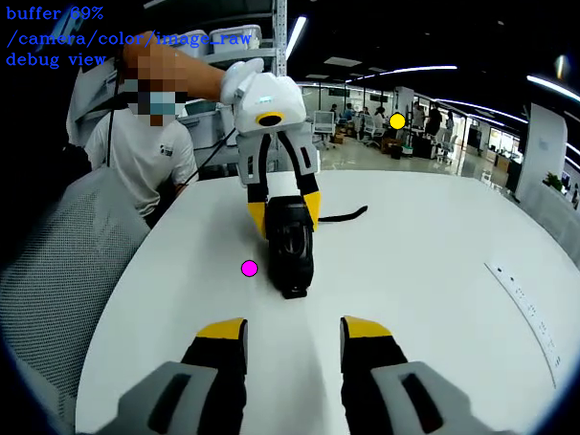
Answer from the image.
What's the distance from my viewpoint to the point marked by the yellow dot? 419.3 centimeters
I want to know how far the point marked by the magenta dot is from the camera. 24.4 centimeters
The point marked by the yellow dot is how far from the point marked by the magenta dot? 543.1 centimeters
